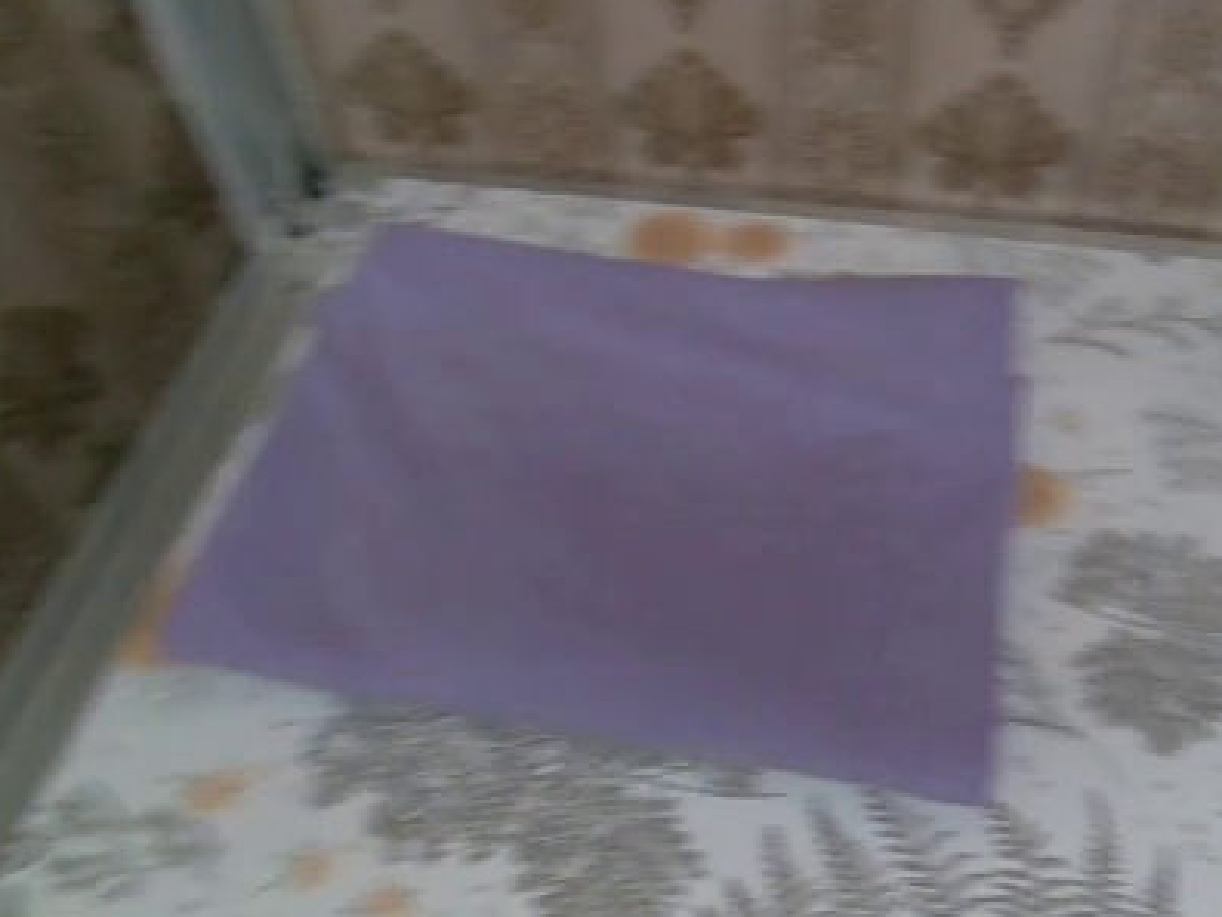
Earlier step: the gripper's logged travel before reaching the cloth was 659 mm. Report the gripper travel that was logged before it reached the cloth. 659 mm
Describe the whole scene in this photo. A piece of purple fabric lies on a white surface printed with grey leaves and orange spots. A beige and brown patterned panel stands behind it, and a greyish frame with a darker patterned area is on the left. The picture is somewhat blurry.
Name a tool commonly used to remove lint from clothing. A lint roller
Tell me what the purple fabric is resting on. The purple fabric is on a white surface with a printed leaf pattern.
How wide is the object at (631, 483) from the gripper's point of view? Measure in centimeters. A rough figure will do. Measured across, the object at (631, 483) comes to 28 cm.
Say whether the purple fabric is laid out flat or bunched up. The purple fabric is laid out mostly flat.
